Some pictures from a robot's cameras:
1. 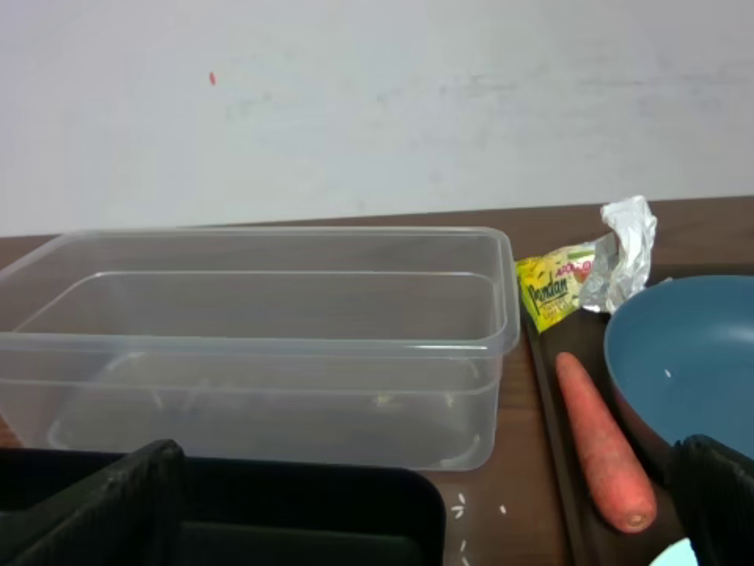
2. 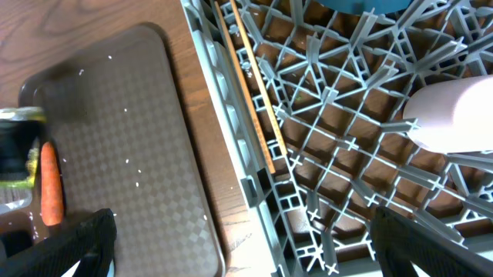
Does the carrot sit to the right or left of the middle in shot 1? Right.
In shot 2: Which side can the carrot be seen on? Left.
